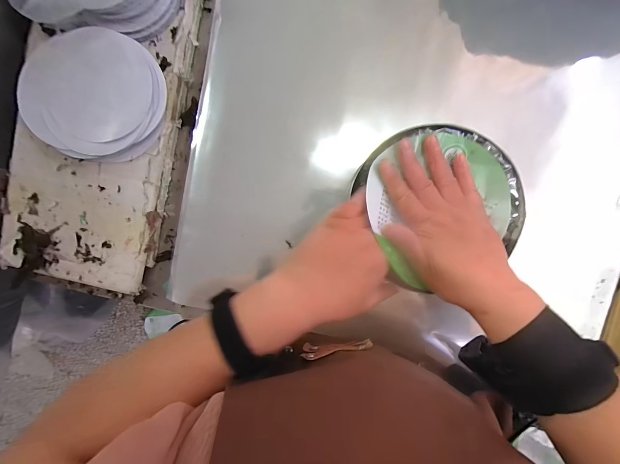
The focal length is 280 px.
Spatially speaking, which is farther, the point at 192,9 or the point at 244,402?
the point at 192,9

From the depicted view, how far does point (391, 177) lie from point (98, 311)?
0.64 metres

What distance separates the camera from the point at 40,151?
1.097 ft

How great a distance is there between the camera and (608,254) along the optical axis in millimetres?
327

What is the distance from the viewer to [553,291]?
36.6 centimetres

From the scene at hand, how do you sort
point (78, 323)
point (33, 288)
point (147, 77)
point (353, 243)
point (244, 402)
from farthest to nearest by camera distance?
point (78, 323)
point (33, 288)
point (147, 77)
point (353, 243)
point (244, 402)

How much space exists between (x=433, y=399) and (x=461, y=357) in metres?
0.12

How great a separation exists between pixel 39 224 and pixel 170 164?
0.556 ft

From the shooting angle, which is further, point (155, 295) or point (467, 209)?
point (155, 295)

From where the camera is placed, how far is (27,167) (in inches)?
13.56

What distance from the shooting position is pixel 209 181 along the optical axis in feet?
1.14

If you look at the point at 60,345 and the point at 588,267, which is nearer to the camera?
the point at 588,267

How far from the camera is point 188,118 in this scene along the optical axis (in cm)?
34.6

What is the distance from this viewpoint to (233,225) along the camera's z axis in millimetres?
397

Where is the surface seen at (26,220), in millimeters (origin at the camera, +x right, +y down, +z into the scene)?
(-341, -14, 346)

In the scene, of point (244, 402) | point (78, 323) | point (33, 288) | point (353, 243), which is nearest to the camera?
point (244, 402)

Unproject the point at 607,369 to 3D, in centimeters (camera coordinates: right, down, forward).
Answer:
(22.2, 10.2, 20.4)

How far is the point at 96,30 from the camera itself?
1.028 ft

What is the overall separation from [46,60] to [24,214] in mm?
181

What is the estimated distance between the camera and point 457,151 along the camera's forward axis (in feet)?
0.90

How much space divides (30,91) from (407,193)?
433 millimetres

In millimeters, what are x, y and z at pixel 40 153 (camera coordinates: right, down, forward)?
(-315, -92, 336)

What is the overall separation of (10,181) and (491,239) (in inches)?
21.24
